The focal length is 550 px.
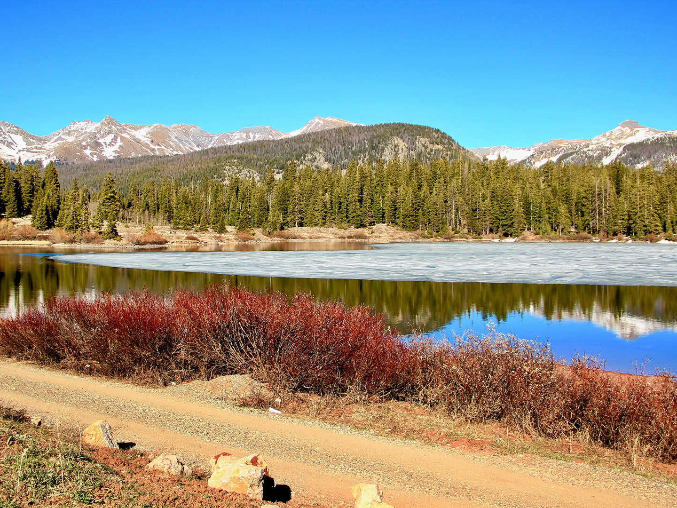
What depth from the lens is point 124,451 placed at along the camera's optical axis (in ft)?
20.4

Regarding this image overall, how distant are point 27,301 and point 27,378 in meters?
15.3

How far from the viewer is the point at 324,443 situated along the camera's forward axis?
763 centimetres

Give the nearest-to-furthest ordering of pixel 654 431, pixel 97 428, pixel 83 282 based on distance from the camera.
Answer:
pixel 97 428 → pixel 654 431 → pixel 83 282

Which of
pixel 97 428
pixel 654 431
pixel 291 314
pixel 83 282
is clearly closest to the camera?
pixel 97 428

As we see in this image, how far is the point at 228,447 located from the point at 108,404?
2.89m

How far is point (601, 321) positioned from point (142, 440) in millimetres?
17747

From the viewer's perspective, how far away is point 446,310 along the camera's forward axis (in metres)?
22.1

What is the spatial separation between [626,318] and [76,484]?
2067cm

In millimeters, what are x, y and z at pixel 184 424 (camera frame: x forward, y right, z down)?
(8054, -2314, 2568)

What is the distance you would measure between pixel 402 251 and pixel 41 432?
186 ft

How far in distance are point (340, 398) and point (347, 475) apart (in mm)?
3488

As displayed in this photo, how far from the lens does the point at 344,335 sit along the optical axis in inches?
446

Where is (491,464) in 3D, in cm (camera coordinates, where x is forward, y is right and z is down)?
(722, 198, 273)

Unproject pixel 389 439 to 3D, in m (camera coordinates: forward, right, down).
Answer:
(8.07, 0.75, 2.72)

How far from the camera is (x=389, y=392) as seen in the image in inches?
418

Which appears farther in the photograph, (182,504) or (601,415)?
(601,415)

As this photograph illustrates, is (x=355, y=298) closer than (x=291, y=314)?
No

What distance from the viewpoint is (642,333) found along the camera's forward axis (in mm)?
18262

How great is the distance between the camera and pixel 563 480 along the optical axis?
6810 millimetres

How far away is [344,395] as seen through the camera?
33.8ft

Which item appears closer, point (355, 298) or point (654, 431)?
point (654, 431)

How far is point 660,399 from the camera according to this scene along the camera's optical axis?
833 cm
